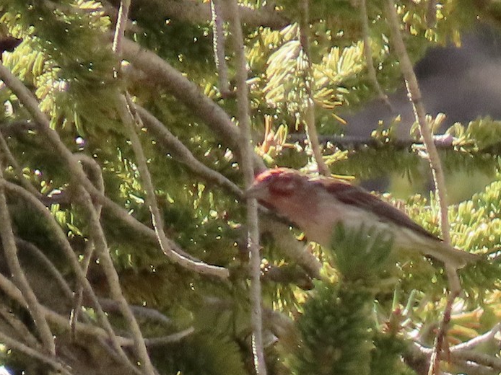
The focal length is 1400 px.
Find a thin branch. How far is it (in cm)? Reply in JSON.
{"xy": [158, 228], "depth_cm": 74.5}
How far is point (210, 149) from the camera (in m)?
0.846
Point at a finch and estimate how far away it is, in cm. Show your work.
Location: (346, 211)
Opposite edges: (254, 182), (479, 258)
Size in the image = √((479 - 254)² + (258 - 182)²) = 237 px
Physical size ≈ 14.7 cm
Depth = focal length × physical size / size in the image = 1400 × 14.7 / 237 = 86.8 cm
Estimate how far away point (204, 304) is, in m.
0.898
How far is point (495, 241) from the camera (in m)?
0.821
